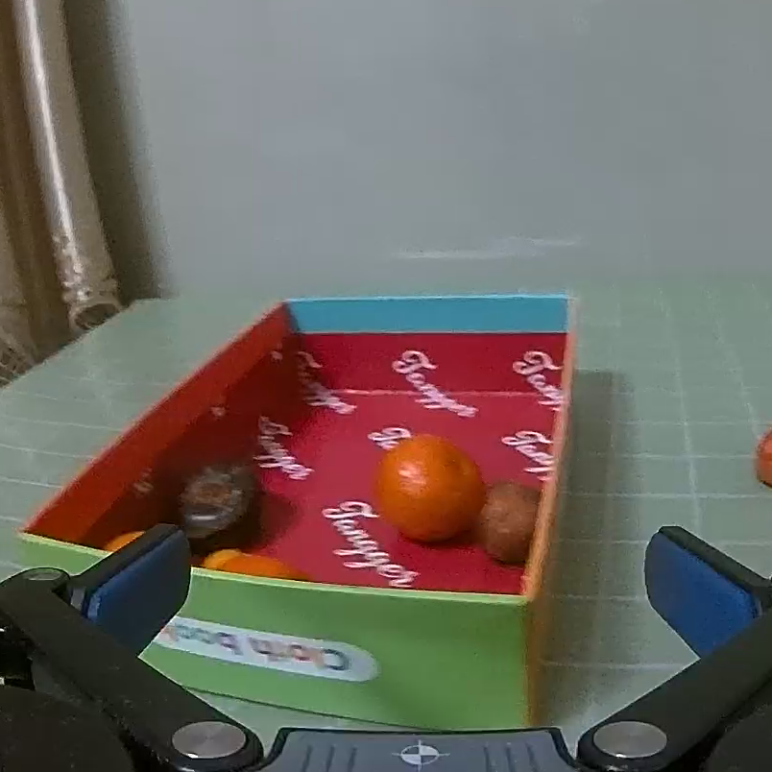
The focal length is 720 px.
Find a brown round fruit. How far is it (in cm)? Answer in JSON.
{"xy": [510, 520], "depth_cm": 25.3}
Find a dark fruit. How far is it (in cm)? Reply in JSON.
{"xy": [220, 504], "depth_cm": 28.5}
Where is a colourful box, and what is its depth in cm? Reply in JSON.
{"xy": [325, 648], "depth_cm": 18.9}
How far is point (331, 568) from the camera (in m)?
0.275
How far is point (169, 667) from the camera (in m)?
0.214
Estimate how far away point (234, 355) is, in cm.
36.2
